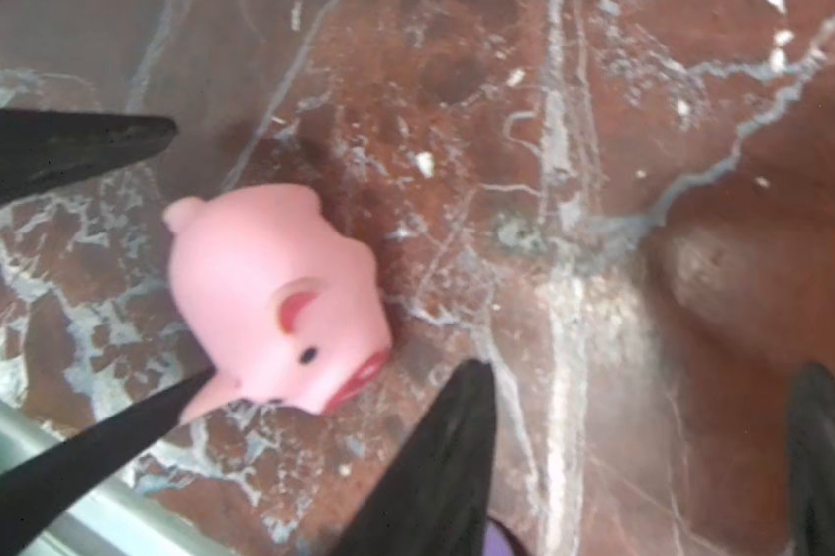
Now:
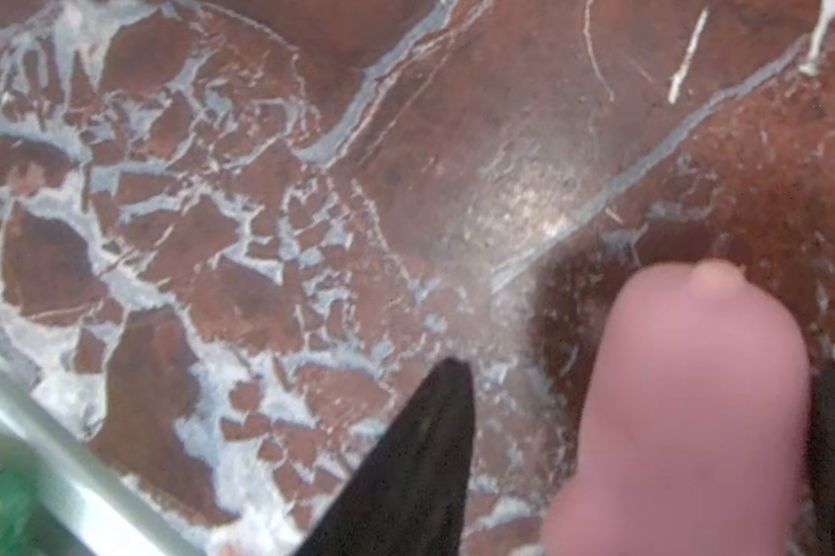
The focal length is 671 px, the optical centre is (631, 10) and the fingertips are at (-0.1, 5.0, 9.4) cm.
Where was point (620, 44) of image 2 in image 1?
[261, 3]
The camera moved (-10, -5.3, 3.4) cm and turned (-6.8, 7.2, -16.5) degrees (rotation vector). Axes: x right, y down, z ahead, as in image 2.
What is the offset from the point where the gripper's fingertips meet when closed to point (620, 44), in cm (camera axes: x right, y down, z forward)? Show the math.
Match in image 1: (261, 3)
Lens distortion: small
Corrected for the turn = (261, 3) rotated by (6.8, -7.2, 16.5) degrees = (166, -209)
Disparity in x = 166 − 620 = -454 px
Pixels from centre = 166 − 631 = -465 px
Depth = (focal length × move right − pixels from centre × move ahead) / disparity = (671 × (-10) − (-465) × 3.4) / (-454) = (-6710 − (-1581)) / (-454) = -5129 / (-454) = 11.3 cm
Right of the camera = (x − centre x) × depth / focal length = (620 − 631) × 11.3 / 671 = -0.2 cm
Down from the camera = (y − centre y) × depth / focal length = (44 − 10) × 11.3 / 671 = 0.6 cm
From the fingertips = (right, down, depth) − fingertips = (-0.2, 0.6, 11.3) − (-0.1, 5.0, 9.4) = (-0.1, -4.4, 1.9) cm
Would the fingertips close on that exact spot? no
